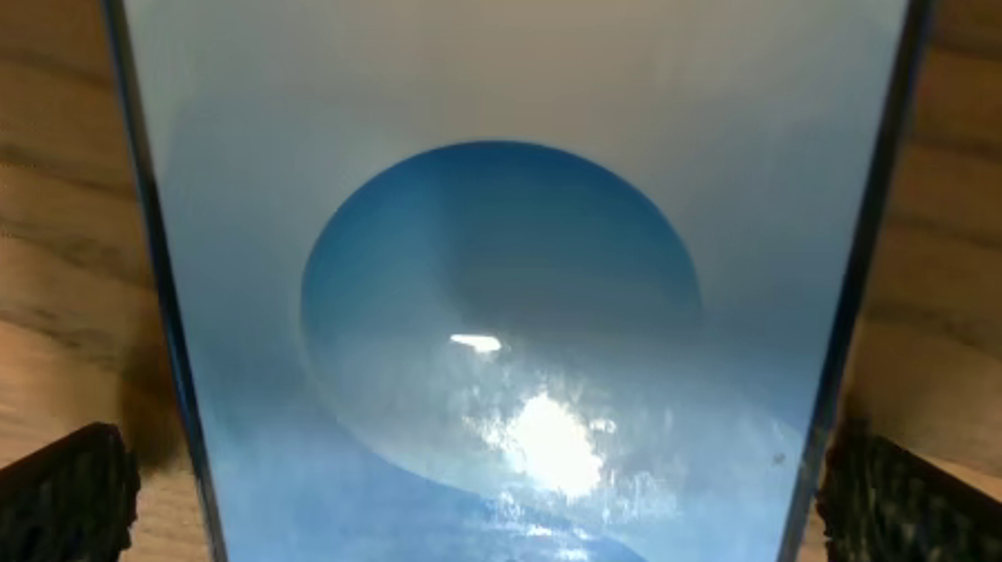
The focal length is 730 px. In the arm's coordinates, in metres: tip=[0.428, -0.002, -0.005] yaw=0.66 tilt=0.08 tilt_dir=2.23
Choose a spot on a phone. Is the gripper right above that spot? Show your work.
Phone: at (516, 52)
Where the gripper would land: (477, 468)
Offset right in the image ≈ 0.003 m
Offset up in the image ≈ 0.055 m
Image right, in the arm's axes = (cos(yaw), sin(yaw)) = (cos(0.66), sin(0.66)) = (0.790, 0.613)
Image up, in the arm's axes = (-sin(yaw), cos(yaw)) = (-0.613, 0.790)
Move = offset right × image right + offset up × image up = 0.003 × (0.790, 0.613) + 0.055 × (-0.613, 0.790) = (-0.031, 0.045) m
Goal = tip + move = (0.428, -0.002) + (-0.031, 0.045) = (0.397, 0.043) m
Length of the move = √((-0.031)² + 0.045²) = 0.055 m
Lined up (within 0.02 m)? 0.055 ≥ 0.02, so no
